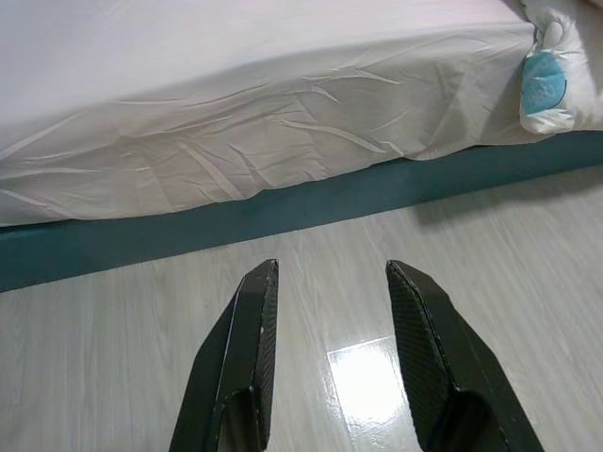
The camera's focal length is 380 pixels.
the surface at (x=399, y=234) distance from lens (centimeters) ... 89.0
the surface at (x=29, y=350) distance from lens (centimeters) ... 71.8
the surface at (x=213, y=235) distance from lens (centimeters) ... 83.0
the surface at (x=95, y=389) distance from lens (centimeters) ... 68.2
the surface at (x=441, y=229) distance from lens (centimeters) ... 90.2
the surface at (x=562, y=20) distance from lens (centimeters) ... 57.3
